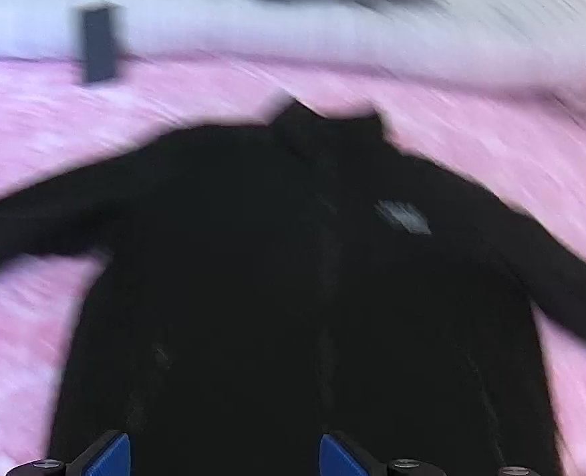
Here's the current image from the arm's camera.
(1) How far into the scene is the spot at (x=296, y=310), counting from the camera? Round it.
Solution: 0.49 m
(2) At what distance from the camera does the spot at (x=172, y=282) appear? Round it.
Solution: 0.48 m
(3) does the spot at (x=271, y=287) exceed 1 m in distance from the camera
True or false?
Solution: false
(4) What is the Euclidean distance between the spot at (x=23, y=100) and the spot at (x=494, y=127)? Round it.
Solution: 0.75 m
